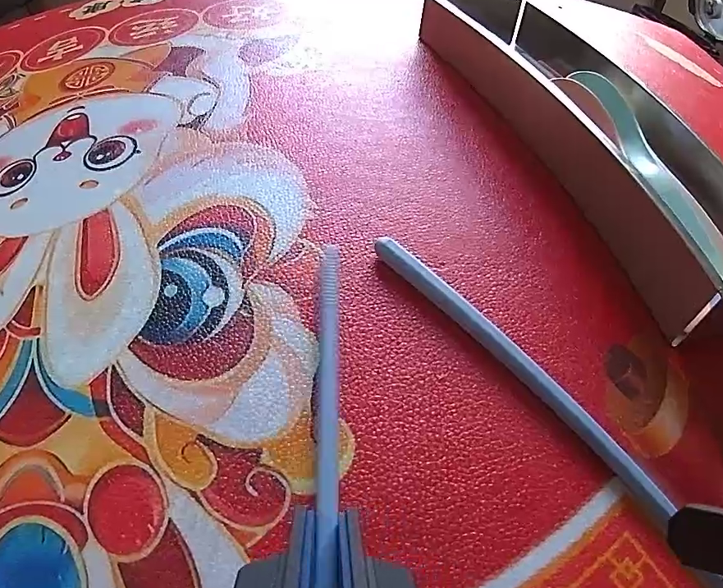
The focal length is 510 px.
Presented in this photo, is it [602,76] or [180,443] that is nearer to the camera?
[180,443]

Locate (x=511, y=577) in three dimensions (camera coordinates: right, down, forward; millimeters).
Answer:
(43, 75, 118)

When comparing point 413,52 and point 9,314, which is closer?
point 9,314

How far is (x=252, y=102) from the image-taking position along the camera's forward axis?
25.2cm

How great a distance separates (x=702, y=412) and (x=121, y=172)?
265 mm

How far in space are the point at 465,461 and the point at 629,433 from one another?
0.206 ft

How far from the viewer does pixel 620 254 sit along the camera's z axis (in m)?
0.200

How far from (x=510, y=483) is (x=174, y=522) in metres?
0.097

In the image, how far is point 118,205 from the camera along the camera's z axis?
0.194m

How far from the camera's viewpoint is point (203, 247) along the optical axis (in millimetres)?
182

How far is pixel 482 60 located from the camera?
266 mm

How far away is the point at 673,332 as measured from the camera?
17.6 cm

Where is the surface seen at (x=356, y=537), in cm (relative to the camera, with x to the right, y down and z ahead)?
(-0.1, 5.3, 10.1)

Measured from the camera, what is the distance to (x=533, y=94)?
23.0 centimetres

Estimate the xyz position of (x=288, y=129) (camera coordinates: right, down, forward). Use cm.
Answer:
(-3.4, -8.1, 23.6)

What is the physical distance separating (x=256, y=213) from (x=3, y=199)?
129 millimetres

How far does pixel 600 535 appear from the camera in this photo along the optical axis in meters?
0.128

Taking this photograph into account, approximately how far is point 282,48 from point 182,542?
0.294 m

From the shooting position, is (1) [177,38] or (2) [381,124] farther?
(1) [177,38]

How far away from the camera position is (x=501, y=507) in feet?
0.431

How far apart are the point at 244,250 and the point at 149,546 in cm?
10.8

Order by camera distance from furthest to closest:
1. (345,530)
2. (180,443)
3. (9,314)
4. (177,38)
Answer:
(177,38), (9,314), (180,443), (345,530)

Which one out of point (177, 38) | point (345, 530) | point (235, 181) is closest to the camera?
point (345, 530)
